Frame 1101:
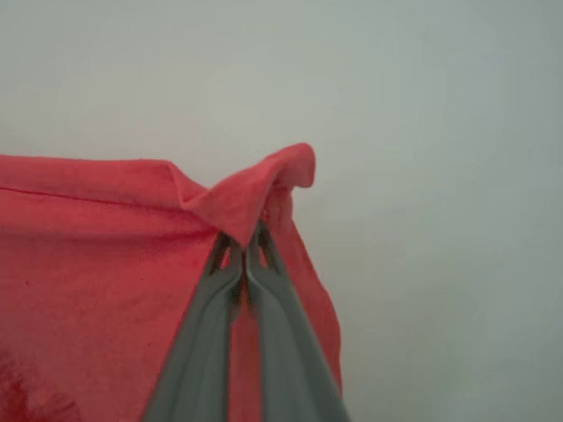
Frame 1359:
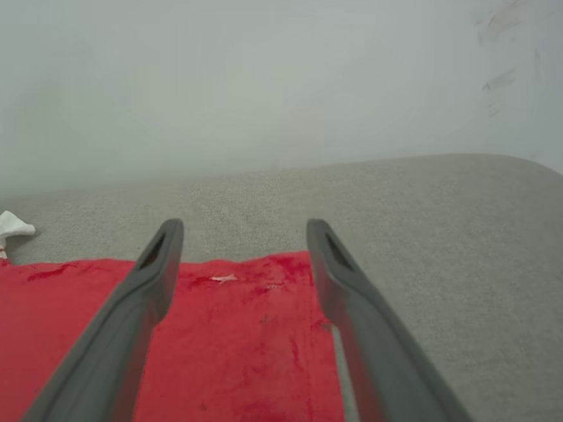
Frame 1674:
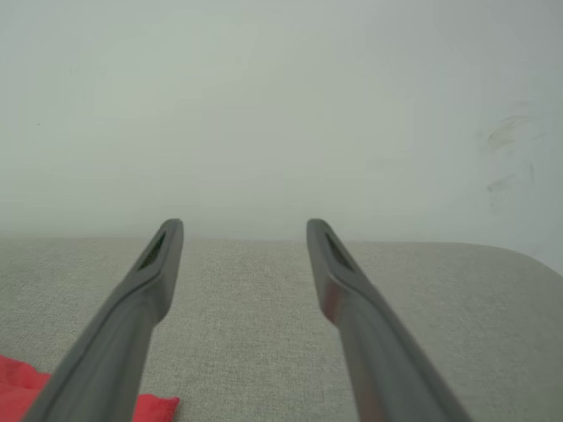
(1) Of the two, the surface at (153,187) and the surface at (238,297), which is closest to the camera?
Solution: surface at (238,297)
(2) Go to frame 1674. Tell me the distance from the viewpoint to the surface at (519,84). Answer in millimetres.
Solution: 540
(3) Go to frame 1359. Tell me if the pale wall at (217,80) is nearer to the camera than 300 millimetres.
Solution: No.
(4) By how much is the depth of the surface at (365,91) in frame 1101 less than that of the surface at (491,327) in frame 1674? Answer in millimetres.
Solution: 96
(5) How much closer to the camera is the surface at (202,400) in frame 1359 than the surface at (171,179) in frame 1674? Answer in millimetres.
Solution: 432
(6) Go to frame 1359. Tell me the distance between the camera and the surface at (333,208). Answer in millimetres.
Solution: 312
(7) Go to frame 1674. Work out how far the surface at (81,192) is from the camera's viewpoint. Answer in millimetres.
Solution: 614
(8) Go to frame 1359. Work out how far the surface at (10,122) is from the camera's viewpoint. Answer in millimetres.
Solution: 472
